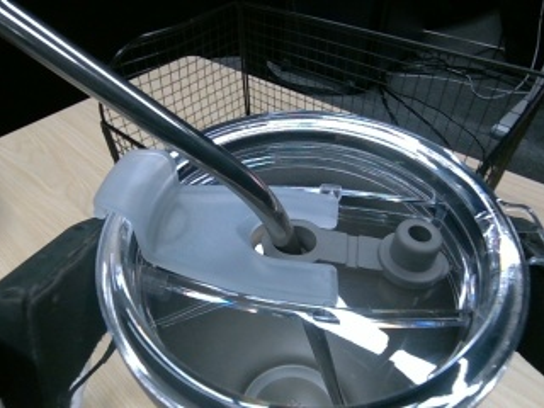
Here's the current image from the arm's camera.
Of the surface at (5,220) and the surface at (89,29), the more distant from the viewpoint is the surface at (89,29).
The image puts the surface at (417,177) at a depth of 10.2 centimeters.
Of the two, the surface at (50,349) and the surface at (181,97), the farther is the surface at (181,97).
